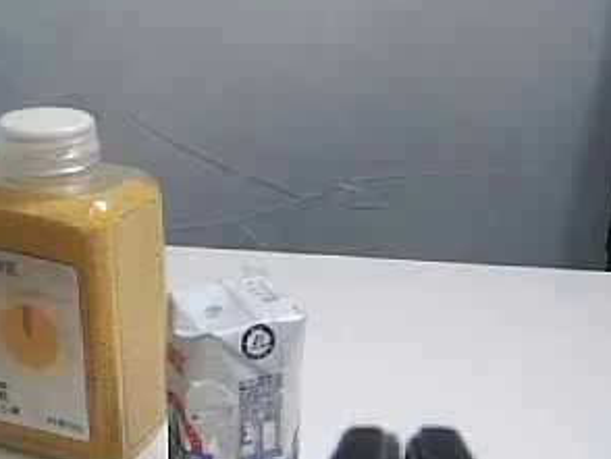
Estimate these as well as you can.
depth from camera for point 194,210
Report lengths in cm. Answer in JSON.
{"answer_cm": 96.1}
What distance separates point 545,219 from the camera (cm)? Answer in JSON.
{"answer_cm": 95.3}
Is point 32,239 nearer the camera than point 354,160, or is it the reverse? Answer in JSON.
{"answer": "point 32,239"}
Depth order question: does point 400,206 come after point 88,210 going away from the camera? Answer in JSON.
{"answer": true}
